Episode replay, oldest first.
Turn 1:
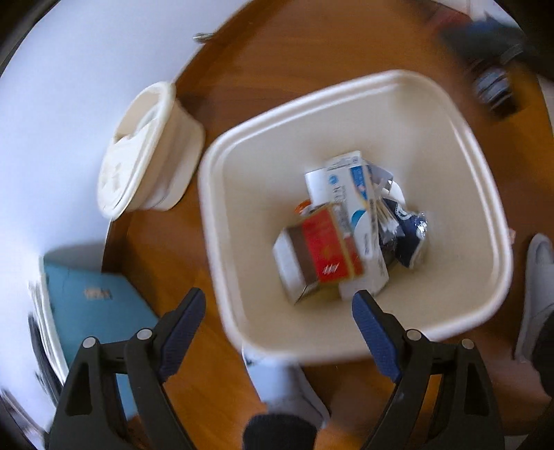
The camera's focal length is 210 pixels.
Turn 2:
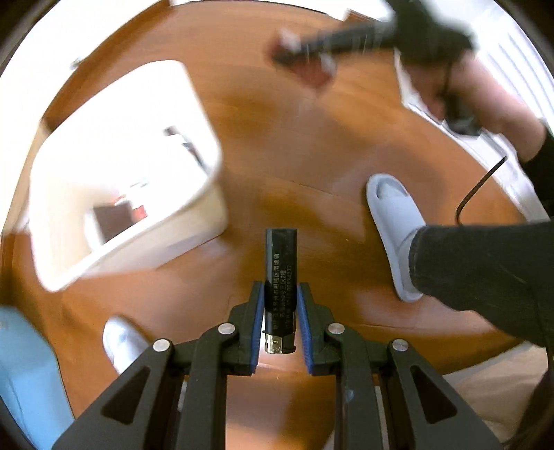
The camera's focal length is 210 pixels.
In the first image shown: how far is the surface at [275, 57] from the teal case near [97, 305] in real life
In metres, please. roughly 0.934m
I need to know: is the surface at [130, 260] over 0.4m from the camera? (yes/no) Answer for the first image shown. Yes
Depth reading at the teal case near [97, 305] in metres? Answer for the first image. Estimated at 0.422m.
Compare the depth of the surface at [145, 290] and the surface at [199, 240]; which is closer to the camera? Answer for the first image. The surface at [199, 240] is in front.
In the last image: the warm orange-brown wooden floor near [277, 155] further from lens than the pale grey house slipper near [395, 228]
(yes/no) Yes
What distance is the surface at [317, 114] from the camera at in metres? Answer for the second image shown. Roughly 0.462m.
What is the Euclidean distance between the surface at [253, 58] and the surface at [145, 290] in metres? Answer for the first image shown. Best guess: 0.910m.
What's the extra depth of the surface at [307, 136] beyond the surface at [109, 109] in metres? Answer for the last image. 0.282m, approximately.
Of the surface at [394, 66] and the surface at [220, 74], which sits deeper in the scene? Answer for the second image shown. The surface at [394, 66] is deeper.
